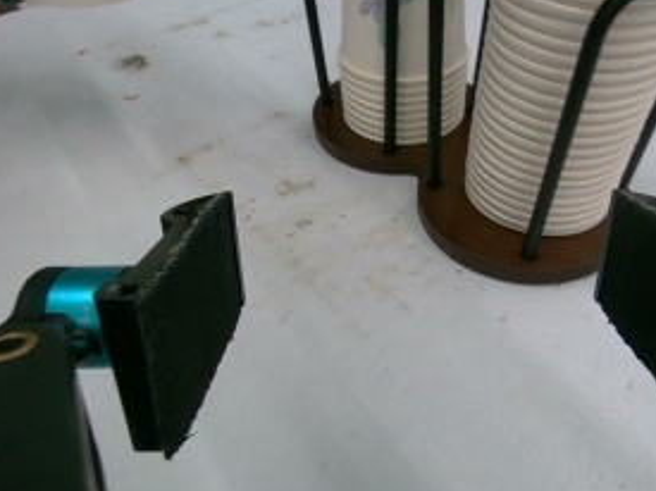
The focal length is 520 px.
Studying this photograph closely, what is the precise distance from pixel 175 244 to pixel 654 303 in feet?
0.275

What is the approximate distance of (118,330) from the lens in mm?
72

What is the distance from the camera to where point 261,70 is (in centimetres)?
39.1

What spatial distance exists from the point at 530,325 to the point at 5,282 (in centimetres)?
24.2

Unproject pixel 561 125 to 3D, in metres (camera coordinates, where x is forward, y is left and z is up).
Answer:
(0.174, -0.082, 0.042)

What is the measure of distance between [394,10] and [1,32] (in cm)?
40.1

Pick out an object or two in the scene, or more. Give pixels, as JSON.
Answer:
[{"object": "brown two-ring wire holder", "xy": [471, 222]}]

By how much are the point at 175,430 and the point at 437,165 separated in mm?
201

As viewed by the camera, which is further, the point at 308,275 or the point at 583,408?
the point at 308,275

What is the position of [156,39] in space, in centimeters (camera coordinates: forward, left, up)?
(44.1, 13.9, 16.9)

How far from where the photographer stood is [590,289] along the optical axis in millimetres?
222

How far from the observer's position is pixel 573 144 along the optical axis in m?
0.196

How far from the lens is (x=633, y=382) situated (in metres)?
0.188

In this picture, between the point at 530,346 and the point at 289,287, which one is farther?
the point at 289,287

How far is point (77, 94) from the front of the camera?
0.385 m

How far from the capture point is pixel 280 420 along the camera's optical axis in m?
0.195

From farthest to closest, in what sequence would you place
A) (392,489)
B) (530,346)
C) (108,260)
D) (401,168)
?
(401,168) > (108,260) > (530,346) > (392,489)

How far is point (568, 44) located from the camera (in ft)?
0.552
